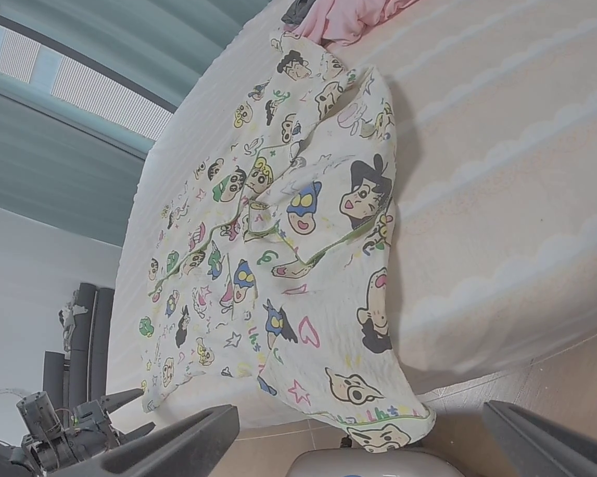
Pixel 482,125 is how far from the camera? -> 6.5 inches
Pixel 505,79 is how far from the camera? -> 6.3 inches
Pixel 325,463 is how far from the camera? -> 13.5 inches
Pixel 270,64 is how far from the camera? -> 21.2 inches
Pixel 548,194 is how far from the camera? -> 4.6 inches
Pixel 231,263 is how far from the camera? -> 13.1 inches
